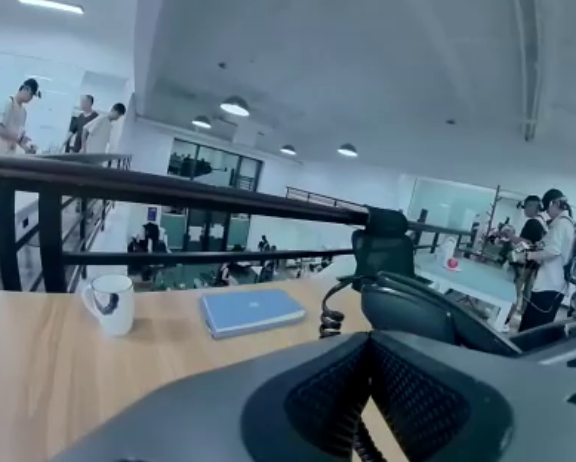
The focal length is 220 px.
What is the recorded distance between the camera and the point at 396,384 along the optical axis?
0.074 meters

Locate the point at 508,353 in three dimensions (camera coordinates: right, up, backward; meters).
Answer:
(0.119, -0.074, -0.077)

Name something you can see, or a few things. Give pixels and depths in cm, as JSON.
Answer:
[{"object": "dark railing", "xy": [182, 184], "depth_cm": 65.5}, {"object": "handset", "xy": [428, 313], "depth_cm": 11.2}]

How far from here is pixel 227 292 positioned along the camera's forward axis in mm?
585

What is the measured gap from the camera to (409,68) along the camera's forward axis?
2.747m

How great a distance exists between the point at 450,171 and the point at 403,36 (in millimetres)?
2985

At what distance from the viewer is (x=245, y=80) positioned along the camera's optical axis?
4519 mm

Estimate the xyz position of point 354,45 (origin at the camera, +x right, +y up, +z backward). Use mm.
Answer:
(808, 2835, -2709)

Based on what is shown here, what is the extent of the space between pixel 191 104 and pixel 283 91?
2.468m

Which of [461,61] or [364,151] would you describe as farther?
[364,151]

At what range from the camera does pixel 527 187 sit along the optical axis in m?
2.756

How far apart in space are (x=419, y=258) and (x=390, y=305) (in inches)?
63.13

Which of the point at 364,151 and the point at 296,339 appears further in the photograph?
the point at 364,151

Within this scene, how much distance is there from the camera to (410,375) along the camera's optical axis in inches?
2.59

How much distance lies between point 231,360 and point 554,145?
5.949 metres

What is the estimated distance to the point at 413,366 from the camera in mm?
65

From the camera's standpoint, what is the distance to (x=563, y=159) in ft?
7.001

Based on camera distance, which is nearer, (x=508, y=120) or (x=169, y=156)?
(x=508, y=120)
